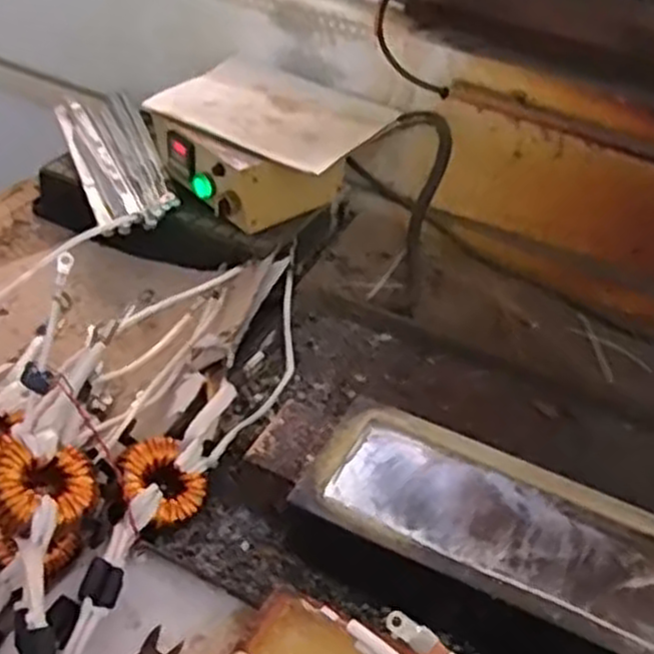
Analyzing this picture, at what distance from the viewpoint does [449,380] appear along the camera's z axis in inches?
33.40

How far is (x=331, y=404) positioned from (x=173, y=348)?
17.6cm

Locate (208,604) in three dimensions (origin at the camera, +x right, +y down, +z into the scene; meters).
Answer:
(-0.095, 0.223, 0.623)

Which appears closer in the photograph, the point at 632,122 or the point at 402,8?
the point at 632,122

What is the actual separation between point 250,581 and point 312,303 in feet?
1.241

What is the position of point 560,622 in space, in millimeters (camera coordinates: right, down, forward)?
(163, 206, 541)

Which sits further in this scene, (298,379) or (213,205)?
(213,205)

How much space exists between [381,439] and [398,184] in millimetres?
533

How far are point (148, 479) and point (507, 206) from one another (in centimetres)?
60.7

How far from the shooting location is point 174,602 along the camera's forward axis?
0.623m

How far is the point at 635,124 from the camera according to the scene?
3.050 feet

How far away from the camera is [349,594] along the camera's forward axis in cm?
64.7

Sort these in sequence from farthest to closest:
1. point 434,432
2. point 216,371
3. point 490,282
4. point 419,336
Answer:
1. point 490,282
2. point 419,336
3. point 216,371
4. point 434,432

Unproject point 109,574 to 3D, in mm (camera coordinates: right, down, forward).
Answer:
(-165, 187, 587)

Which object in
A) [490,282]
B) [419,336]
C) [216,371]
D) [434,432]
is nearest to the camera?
[434,432]

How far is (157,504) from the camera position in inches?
25.10

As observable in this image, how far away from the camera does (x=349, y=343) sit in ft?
2.906

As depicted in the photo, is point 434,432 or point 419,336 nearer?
point 434,432

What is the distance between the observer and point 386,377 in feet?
2.799

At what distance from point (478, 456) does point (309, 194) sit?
1.406 feet

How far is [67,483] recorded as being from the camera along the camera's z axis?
0.609 meters

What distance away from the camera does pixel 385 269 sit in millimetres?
1042

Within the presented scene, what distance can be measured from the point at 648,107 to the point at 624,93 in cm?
3.1
